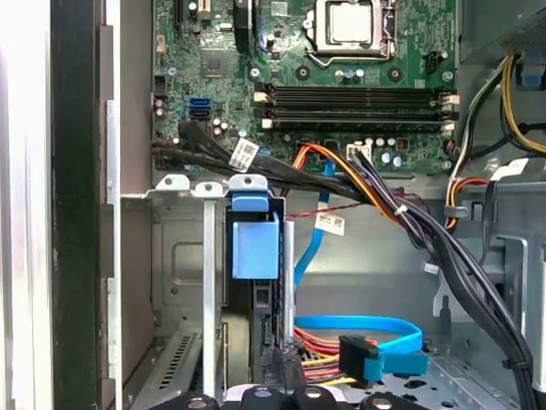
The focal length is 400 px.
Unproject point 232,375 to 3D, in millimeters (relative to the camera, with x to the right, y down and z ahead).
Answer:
(-19, 81, 186)

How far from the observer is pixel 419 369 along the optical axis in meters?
0.154

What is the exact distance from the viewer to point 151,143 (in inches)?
11.62

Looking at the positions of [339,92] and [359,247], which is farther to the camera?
[359,247]

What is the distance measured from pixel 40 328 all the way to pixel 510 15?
0.435m

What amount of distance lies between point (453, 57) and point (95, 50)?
284 millimetres

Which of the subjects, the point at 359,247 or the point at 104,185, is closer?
the point at 104,185

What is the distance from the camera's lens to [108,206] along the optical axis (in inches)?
6.55

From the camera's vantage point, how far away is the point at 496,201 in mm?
274

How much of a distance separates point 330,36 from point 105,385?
11.29 inches

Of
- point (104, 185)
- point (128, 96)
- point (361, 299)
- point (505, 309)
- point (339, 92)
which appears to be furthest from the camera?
point (361, 299)

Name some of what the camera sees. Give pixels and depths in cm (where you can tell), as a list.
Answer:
- disk (261, 319): 18.8 cm
- blue data cable (357, 322)

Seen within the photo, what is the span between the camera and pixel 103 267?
6.52 inches

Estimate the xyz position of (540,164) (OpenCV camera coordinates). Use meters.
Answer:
(0.218, -0.033, 0.331)

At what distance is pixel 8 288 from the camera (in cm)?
32.8

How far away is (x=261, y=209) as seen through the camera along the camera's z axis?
0.588 ft

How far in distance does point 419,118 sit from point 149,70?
0.713ft

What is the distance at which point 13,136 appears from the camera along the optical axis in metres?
0.327
